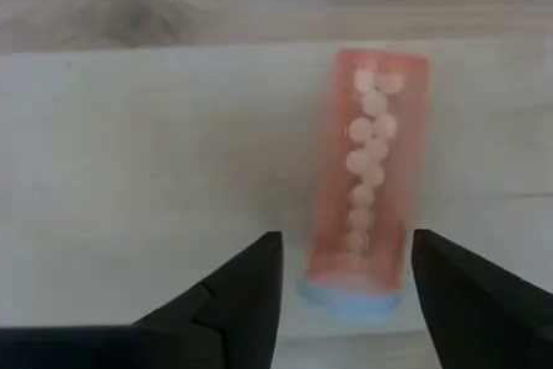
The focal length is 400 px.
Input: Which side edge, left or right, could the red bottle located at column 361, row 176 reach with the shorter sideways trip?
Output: Right
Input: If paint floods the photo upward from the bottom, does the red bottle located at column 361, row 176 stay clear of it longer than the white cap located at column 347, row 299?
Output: Yes
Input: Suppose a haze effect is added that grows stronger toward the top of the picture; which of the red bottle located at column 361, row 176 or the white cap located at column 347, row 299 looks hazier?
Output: The red bottle
